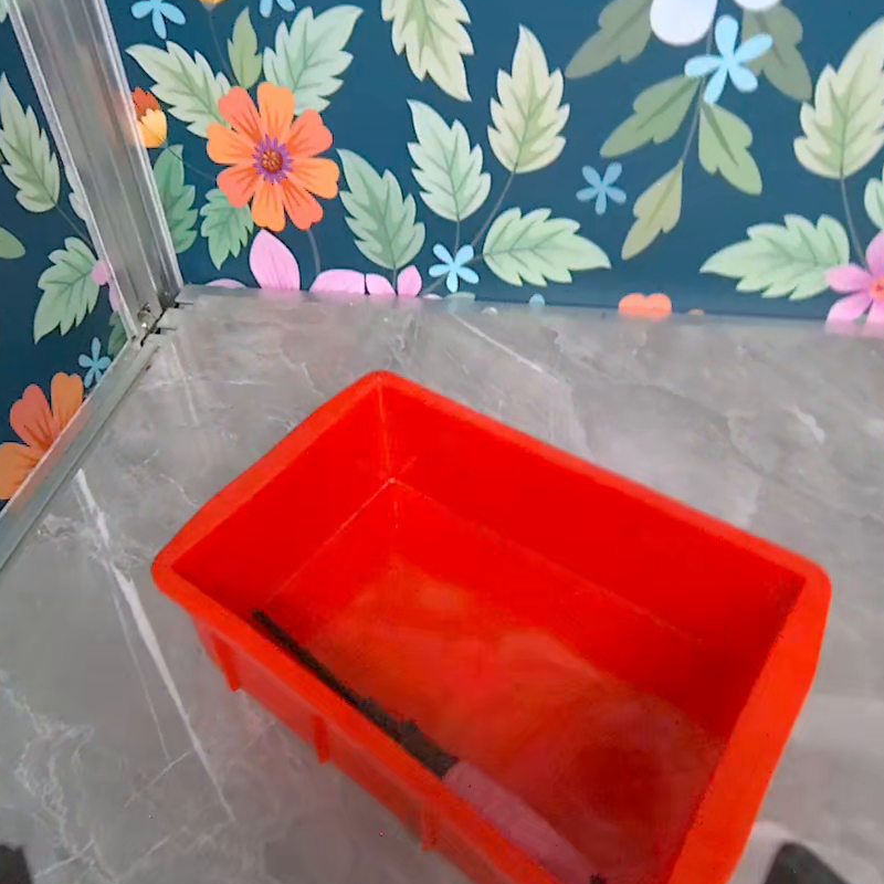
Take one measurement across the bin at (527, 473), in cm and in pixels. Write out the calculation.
True span ≈ 20.0 cm
Edges: (179, 532), (764, 795)
Apparent span = √((764 − 179)² + (795 − 532)²) = 641 px
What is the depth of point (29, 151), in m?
0.432
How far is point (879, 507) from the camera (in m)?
0.332
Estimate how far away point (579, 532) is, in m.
0.293
